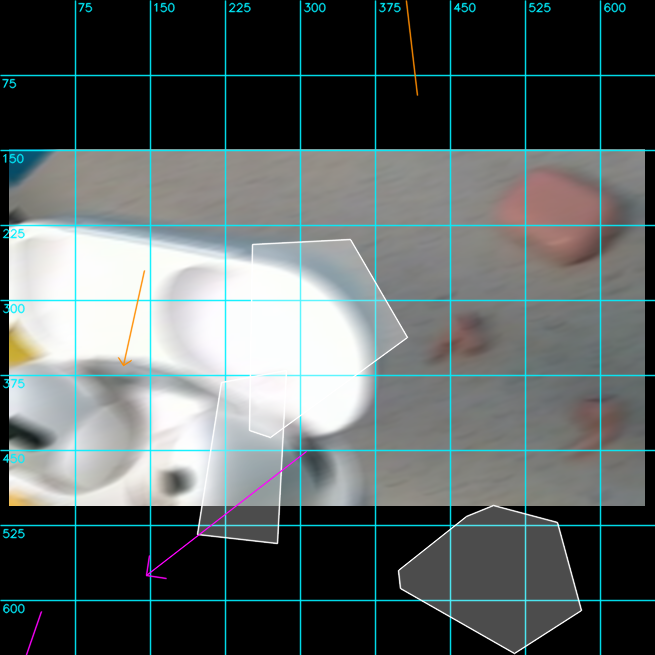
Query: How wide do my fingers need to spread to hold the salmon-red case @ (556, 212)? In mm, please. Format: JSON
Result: {"value_mm": 56}
